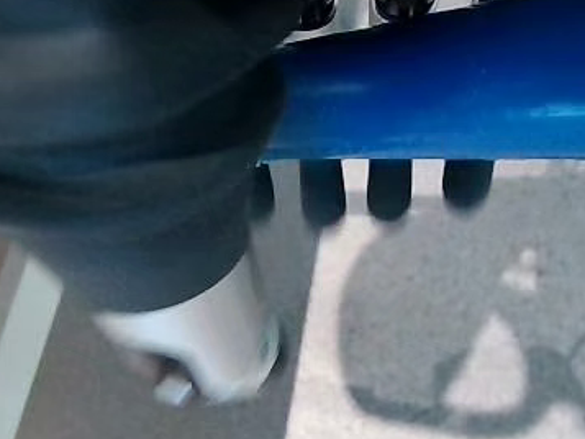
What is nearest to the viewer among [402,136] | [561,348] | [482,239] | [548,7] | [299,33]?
[548,7]

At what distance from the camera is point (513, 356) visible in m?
0.386

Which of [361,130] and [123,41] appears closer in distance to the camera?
[123,41]

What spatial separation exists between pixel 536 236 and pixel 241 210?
0.366 m

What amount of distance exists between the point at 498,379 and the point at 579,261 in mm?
112

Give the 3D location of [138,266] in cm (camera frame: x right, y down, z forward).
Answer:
(-2.7, 0.8, 9.3)

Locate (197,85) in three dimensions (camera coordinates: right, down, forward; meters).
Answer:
(-0.011, -0.016, 0.065)

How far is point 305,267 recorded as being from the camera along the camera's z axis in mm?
487

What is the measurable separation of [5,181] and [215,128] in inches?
1.12

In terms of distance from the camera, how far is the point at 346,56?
0.109 meters

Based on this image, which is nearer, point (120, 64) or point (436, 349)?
point (120, 64)

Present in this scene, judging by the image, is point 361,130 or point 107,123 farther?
point 361,130

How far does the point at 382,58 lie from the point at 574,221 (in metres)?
0.363

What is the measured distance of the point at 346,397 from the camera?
431mm

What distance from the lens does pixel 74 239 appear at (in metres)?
0.081

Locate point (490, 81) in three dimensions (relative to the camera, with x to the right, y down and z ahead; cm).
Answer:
(3.4, -2.4, 8.7)

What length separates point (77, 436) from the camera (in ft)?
1.709

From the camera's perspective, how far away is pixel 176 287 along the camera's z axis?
0.357 ft

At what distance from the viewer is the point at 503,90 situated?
0.085 meters

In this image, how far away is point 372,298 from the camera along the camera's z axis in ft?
1.483

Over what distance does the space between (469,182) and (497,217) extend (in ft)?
1.064

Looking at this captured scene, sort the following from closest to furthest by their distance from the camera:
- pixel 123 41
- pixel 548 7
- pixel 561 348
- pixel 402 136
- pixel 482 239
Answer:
pixel 123 41
pixel 548 7
pixel 402 136
pixel 561 348
pixel 482 239
